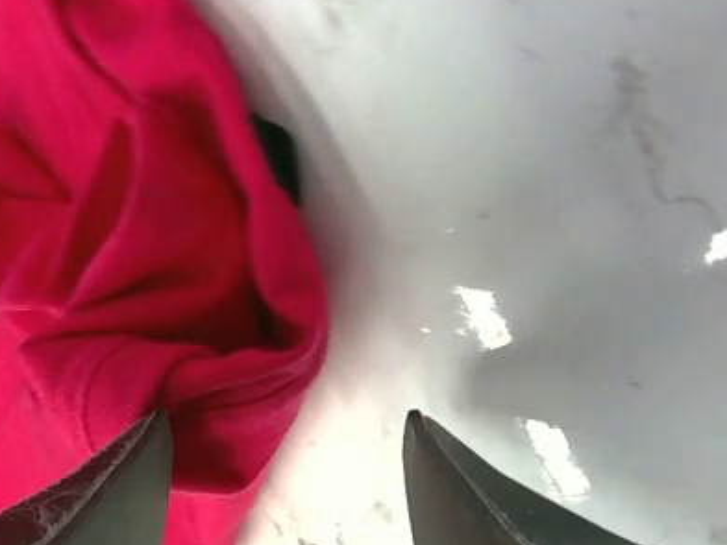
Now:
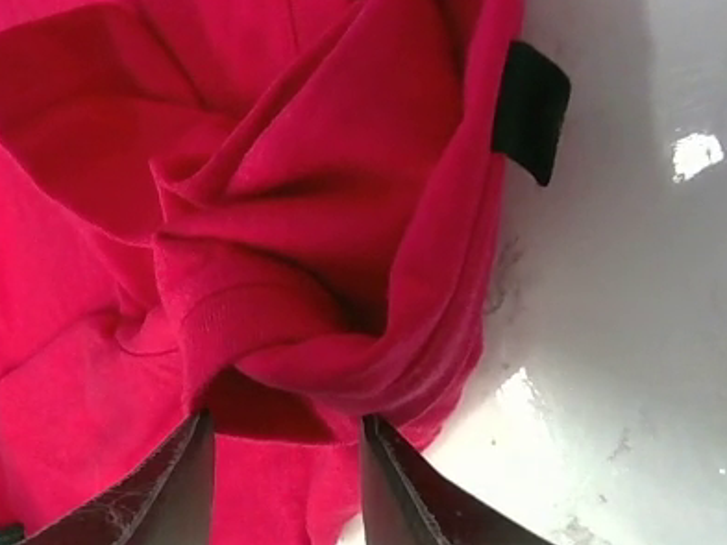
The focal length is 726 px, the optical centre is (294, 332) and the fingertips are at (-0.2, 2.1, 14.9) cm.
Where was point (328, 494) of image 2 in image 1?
[216, 512]
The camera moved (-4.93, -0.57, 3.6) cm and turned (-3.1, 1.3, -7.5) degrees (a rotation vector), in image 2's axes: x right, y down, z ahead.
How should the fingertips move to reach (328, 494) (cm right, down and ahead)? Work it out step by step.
Match in image 1: (216, 512)
Lens distortion: small
Without the rotation = (216, 512) rotated by (3.1, -1.3, 7.5) degrees = (180, 459)
Shift in x = 180 - 328 = -148 px
Pixels from centre = 180 - 294 = -114 px
Depth = (focal length · move right - pixels from centre · move ahead) / shift = (726 · (-4.93) - (-114) · 3.6) / (-148) = (-3579.18 - (-410.4)) / (-148) = -3168.78 / (-148) = 21.4 cm
Right of the camera = (x - centre x) · depth / focal length = (328 - 294) · 21.4 / 726 = 1.0 cm
Down from the camera = (y - centre y) · depth / focal length = (494 - 332) · 21.4 / 726 = 4.8 cm
From the fingertips = (right, down, depth) - fingertips = (1.0, 4.8, 21.4) - (-0.2, 2.1, 14.9) = (1.2, 2.7, 6.5) cm
Between the fingers? no
